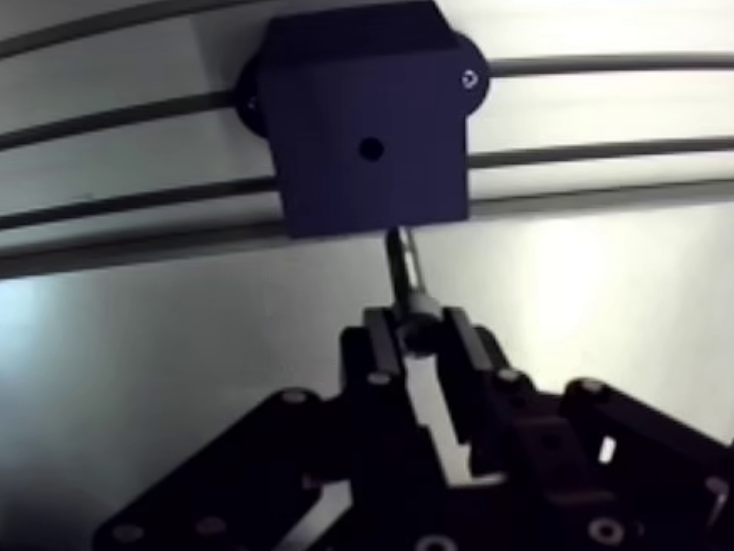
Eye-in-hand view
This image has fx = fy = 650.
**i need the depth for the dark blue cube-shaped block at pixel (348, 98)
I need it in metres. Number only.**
0.226

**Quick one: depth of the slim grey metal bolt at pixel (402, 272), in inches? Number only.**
7.5

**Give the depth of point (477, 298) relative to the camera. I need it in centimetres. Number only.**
37.3

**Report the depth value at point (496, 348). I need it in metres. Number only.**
0.161

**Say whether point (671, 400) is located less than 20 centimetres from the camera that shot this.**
nope

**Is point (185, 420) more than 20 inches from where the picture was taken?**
nope

